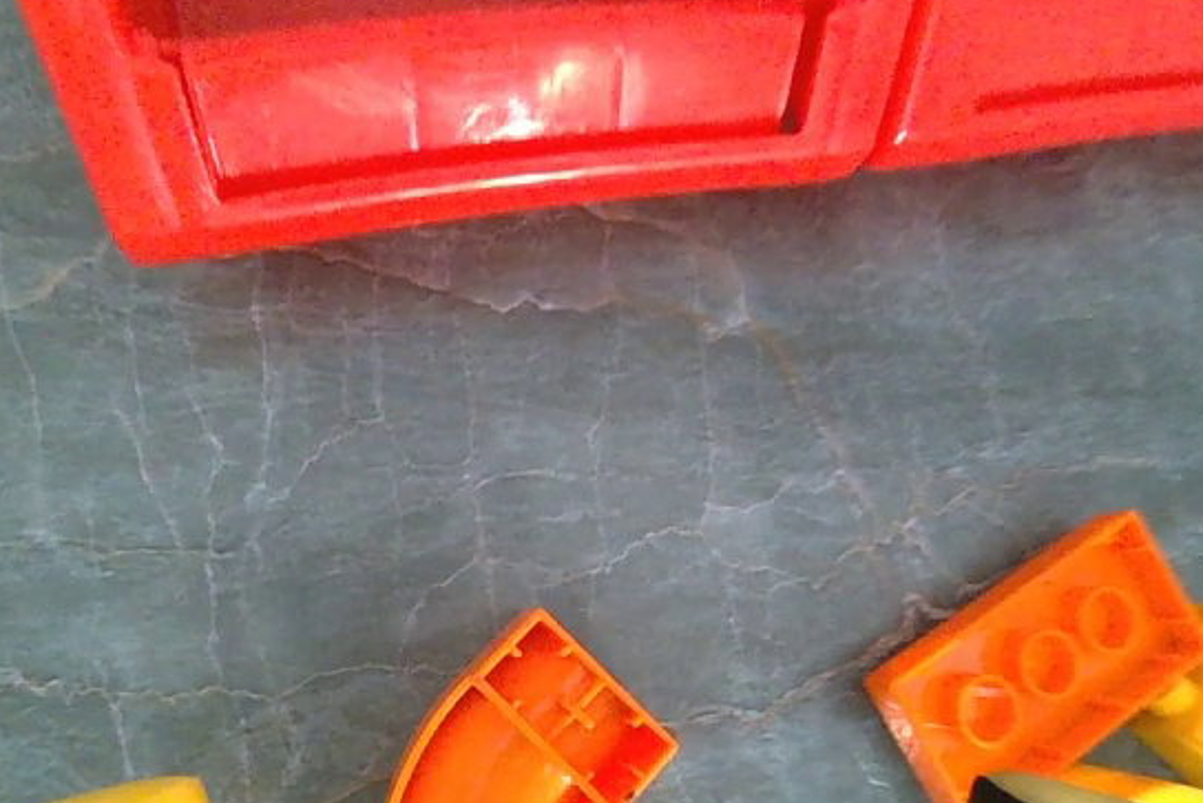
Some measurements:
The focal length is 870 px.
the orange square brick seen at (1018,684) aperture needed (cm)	3.4
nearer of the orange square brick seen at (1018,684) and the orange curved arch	orange curved arch
